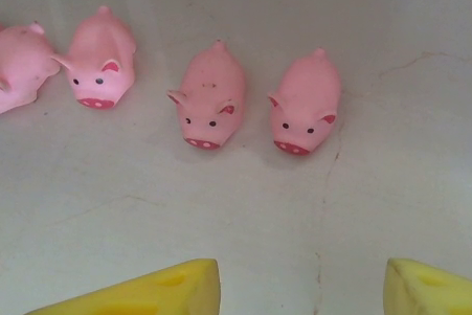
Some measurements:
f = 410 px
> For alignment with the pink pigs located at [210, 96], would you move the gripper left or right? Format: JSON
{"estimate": "left"}
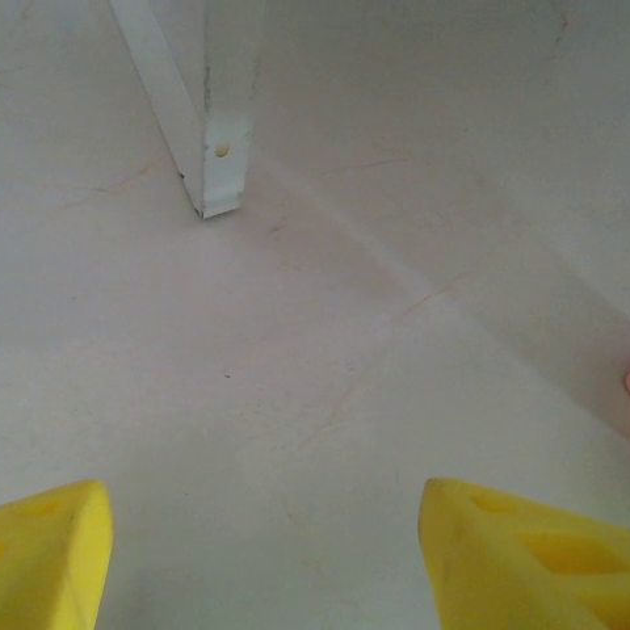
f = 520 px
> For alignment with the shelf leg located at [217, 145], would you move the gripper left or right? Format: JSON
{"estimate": "left"}
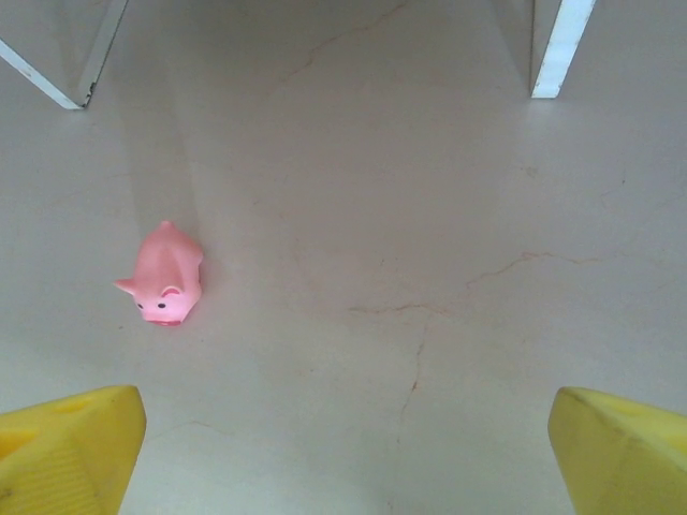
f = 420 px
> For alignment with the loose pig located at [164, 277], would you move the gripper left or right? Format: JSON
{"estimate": "left"}
